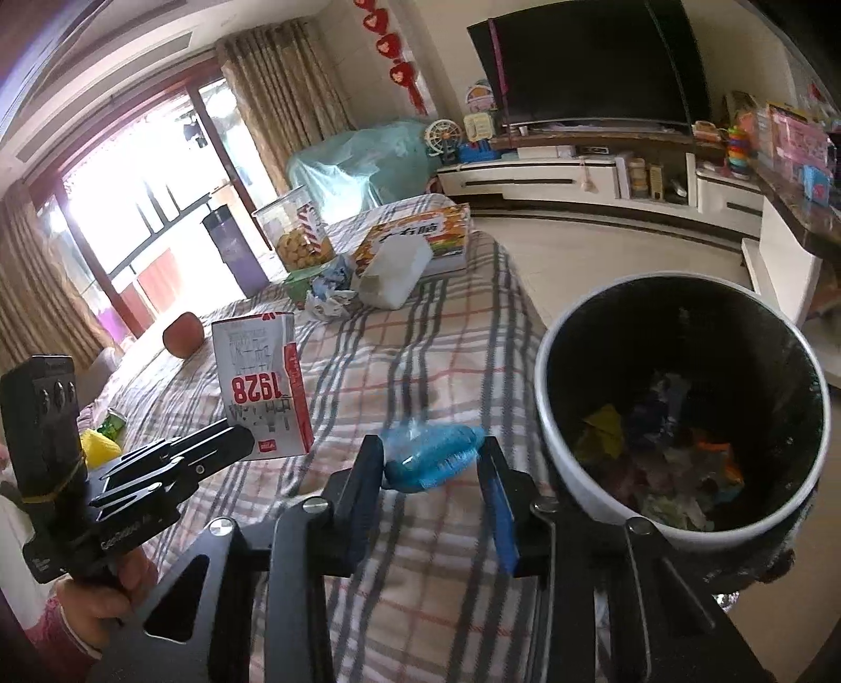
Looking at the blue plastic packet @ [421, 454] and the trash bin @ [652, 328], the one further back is the trash bin.
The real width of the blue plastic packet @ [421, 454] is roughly 0.031 m.
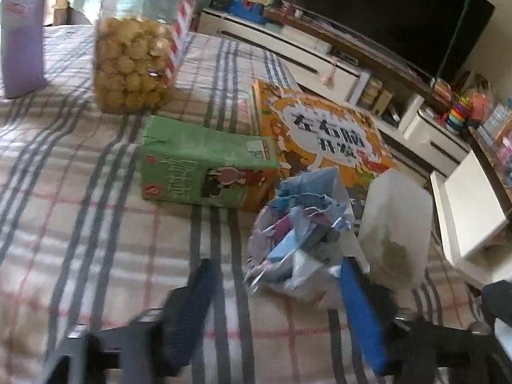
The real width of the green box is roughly 0.046 m.
